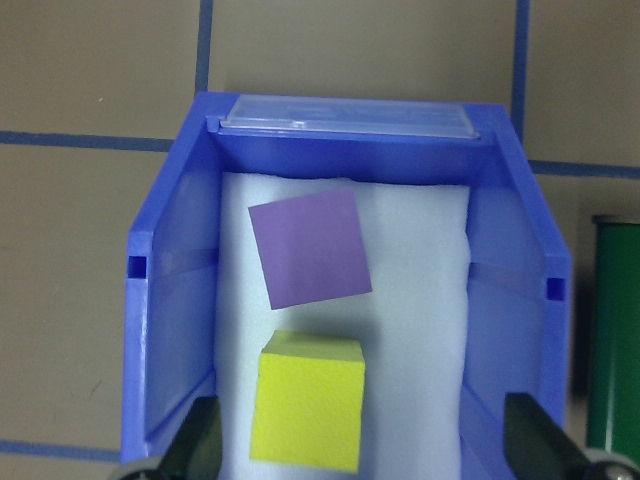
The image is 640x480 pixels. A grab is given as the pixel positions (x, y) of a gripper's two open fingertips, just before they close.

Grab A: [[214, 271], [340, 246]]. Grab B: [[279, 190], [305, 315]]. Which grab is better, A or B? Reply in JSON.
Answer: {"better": "B", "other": "finger_hits_object"}

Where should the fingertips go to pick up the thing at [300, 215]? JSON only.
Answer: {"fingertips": [[250, 260], [377, 237]]}

